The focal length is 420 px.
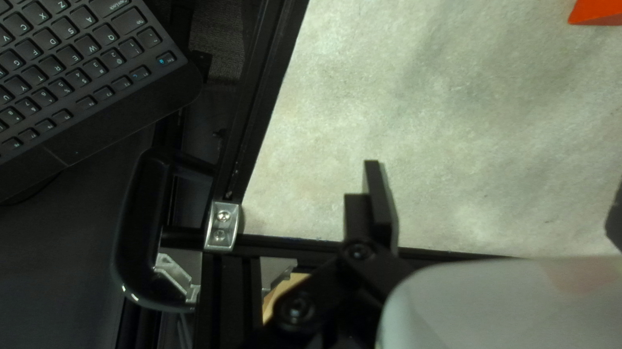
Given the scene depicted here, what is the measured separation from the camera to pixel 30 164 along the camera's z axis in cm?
43.9

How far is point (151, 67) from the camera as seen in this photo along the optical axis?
1.234 feet

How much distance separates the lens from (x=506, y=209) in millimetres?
344

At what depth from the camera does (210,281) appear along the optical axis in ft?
0.88

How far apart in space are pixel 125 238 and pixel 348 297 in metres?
0.26

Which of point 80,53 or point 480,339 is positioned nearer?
point 480,339

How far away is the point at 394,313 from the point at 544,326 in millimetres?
24

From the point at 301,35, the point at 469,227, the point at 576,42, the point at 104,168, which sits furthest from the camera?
the point at 104,168

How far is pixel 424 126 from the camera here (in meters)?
0.27

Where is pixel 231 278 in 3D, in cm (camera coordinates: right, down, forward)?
(-5.2, 6.8, 27.6)

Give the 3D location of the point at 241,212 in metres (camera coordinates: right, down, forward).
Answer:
(-0.048, 0.026, 0.293)

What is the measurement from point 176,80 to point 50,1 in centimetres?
11.2

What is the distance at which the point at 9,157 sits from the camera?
41.9 cm

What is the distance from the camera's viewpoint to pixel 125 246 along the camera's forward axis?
0.31 metres

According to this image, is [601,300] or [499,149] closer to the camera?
[601,300]

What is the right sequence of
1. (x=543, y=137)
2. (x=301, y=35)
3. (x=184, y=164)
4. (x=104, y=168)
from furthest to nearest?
(x=104, y=168) > (x=184, y=164) > (x=543, y=137) > (x=301, y=35)

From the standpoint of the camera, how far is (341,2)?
0.20 metres

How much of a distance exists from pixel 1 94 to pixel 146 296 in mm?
238

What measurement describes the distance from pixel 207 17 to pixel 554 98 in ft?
3.07

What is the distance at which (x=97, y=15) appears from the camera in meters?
0.34

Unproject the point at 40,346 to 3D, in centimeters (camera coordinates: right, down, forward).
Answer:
(-34.1, 21.7, 54.2)

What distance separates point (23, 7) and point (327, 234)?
29.8 centimetres

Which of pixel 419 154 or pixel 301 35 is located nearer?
pixel 301 35
